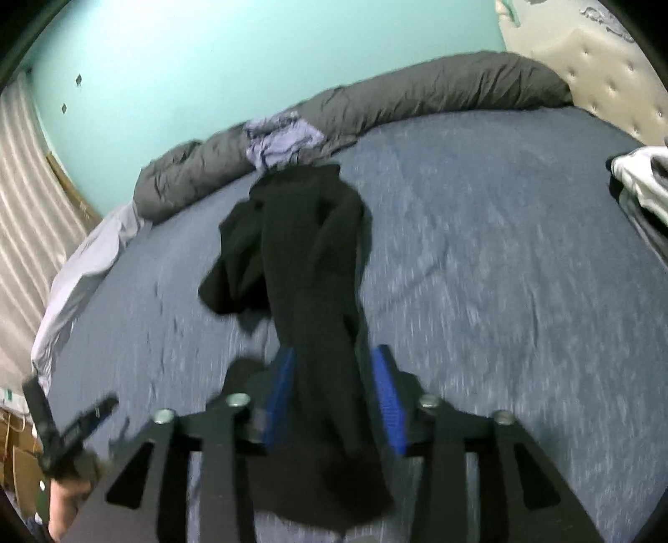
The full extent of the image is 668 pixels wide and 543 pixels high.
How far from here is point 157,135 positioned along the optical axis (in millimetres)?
943

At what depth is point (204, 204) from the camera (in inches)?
29.40

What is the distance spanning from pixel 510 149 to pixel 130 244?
1424 mm

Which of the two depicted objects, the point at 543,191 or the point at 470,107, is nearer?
the point at 543,191

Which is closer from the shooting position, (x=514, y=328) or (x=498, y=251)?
(x=514, y=328)

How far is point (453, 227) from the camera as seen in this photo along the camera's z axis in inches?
12.24

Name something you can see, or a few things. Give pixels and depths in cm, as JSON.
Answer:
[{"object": "bed", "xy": [501, 272], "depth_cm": 24.1}, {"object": "black garment", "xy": [309, 259], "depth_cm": 27.2}, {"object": "crumpled lilac cloth", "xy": [280, 140], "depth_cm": 69.7}]

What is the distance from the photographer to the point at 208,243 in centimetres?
50.9

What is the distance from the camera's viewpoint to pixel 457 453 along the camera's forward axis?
53 mm

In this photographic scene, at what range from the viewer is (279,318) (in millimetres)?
245

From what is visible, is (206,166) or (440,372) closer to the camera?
(440,372)

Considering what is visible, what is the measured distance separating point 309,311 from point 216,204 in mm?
617

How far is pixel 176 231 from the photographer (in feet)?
2.23

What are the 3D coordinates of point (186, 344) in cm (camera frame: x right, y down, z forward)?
(-20.9, 8.3, 31.0)

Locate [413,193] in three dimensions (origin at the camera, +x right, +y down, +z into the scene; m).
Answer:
(0.129, -0.153, 0.395)

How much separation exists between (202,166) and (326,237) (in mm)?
735

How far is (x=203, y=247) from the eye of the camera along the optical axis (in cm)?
50.3

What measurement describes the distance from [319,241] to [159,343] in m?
0.30
